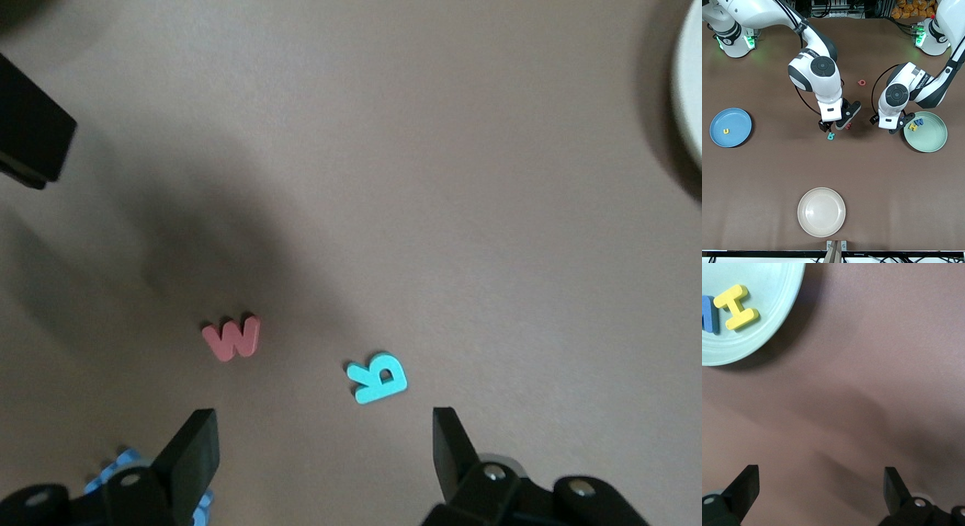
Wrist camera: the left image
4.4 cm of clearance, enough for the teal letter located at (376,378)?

yes

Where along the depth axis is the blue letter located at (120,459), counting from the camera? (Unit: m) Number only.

0.27

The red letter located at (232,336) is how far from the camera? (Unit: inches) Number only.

11

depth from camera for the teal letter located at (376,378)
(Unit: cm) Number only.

27

